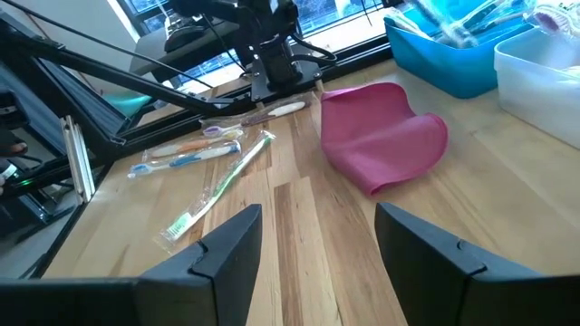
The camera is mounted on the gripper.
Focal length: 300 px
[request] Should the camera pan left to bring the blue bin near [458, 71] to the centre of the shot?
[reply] no
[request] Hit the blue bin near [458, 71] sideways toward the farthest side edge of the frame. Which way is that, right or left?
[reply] left
